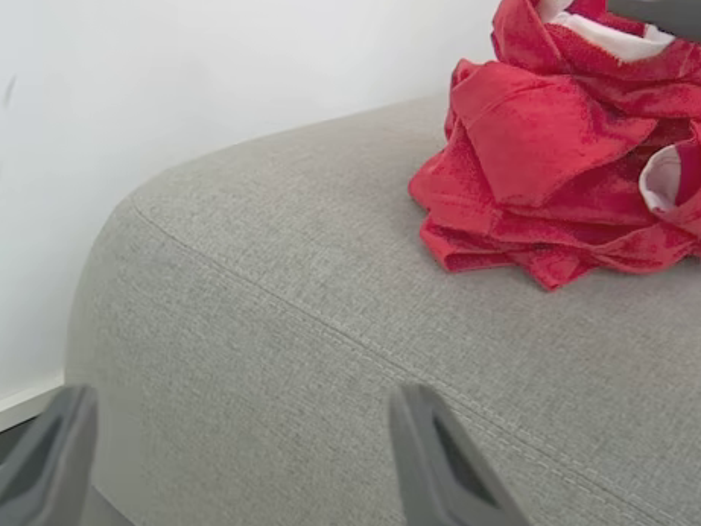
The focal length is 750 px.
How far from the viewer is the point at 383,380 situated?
0.367 meters

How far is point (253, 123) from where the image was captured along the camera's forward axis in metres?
0.742

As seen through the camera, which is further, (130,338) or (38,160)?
(38,160)

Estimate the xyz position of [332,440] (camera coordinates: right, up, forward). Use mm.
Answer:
(-8, -90, 371)

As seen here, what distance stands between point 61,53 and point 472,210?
13.08 inches

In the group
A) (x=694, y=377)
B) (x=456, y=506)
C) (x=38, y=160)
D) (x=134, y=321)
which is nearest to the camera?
(x=456, y=506)

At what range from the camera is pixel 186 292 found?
42.1cm

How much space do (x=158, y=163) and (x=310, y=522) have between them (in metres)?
0.393

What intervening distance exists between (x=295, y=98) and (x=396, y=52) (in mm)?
167

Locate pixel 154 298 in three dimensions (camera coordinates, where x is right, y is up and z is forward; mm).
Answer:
(-116, -20, 432)

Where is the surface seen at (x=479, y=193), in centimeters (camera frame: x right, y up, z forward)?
(6.6, 3.5, 40.5)

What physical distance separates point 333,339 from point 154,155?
0.342 m

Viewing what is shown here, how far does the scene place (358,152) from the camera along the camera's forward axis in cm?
53.0

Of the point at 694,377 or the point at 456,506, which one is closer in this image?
the point at 456,506

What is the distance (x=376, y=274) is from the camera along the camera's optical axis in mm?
406

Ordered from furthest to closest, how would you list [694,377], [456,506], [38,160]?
[38,160], [694,377], [456,506]

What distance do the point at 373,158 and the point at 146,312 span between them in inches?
7.47

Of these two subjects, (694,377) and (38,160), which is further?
(38,160)

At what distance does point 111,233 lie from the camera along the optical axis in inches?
18.29

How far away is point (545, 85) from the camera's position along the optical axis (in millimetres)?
391

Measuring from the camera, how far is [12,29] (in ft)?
1.655

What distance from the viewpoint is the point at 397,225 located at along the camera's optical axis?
444mm

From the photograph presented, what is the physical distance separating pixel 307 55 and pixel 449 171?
40.4cm
